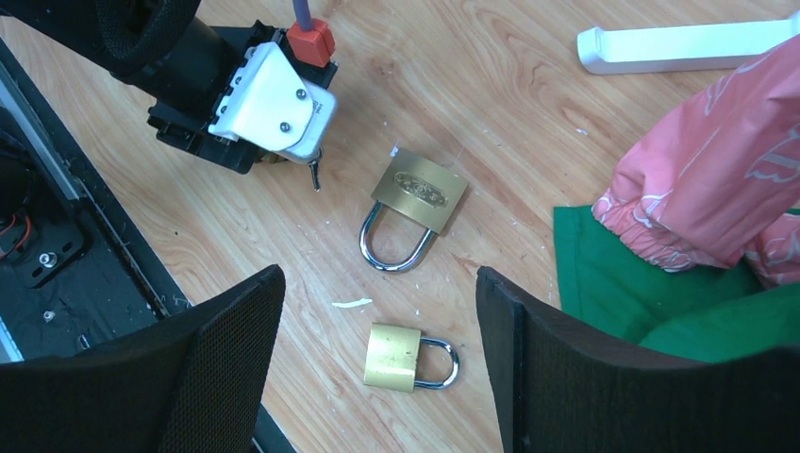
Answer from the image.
<question>Could you tell me how far to the left or right the brass padlock at (x=392, y=348) is from the fingers? (in cm) Answer in JSON. Use signs: + is right.</question>
<answer>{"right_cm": 0.3}</answer>
<question>Please estimate how far the brass padlock at (x=392, y=348) lies ahead of the gripper tips along its pointing axis. (in cm) Answer in JSON.</question>
<answer>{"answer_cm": 4.7}</answer>
